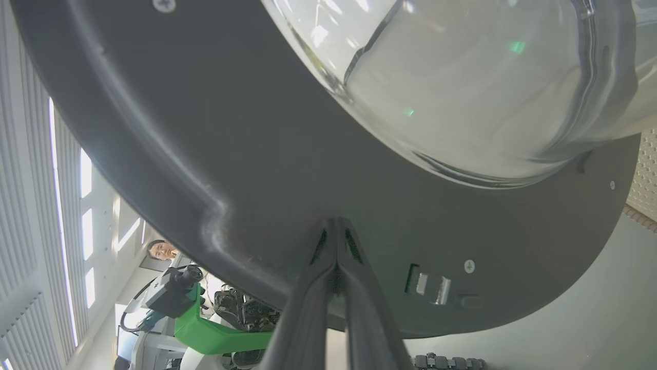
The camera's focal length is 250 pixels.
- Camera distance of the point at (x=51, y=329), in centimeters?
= 261.0
